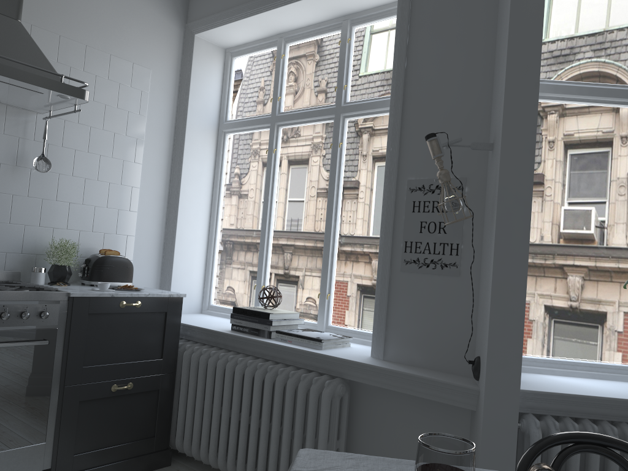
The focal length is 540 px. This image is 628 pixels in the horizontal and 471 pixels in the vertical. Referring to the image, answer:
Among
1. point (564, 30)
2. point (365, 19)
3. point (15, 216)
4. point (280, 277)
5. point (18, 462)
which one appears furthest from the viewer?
point (280, 277)

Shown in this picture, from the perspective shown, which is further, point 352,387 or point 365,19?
point 365,19

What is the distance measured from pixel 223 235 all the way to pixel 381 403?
1913 millimetres

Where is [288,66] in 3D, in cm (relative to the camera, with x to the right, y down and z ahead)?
(-18, -118, 381)

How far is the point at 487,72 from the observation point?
8.18 feet

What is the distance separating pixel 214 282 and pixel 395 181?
6.21 feet

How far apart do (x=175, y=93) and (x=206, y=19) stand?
562 millimetres

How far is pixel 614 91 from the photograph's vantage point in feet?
8.95

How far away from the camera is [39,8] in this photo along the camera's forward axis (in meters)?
3.20

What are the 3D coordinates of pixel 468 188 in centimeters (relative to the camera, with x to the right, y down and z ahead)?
(71, -22, 250)

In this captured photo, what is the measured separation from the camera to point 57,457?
9.02 ft

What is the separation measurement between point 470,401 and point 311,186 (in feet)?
5.84

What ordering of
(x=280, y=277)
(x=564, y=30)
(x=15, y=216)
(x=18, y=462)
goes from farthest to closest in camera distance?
1. (x=280, y=277)
2. (x=15, y=216)
3. (x=564, y=30)
4. (x=18, y=462)

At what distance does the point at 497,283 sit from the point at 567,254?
84 centimetres

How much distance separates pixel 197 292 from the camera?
406cm

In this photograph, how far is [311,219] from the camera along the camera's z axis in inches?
140

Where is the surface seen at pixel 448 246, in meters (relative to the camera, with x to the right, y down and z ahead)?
(0.63, 0.05, 2.54)

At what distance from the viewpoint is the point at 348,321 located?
3.29 m

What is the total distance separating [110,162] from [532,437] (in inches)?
115

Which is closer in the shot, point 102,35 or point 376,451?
point 376,451

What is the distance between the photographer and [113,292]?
9.77ft

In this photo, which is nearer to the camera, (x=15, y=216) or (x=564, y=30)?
(x=564, y=30)

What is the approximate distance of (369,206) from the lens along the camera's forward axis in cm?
327
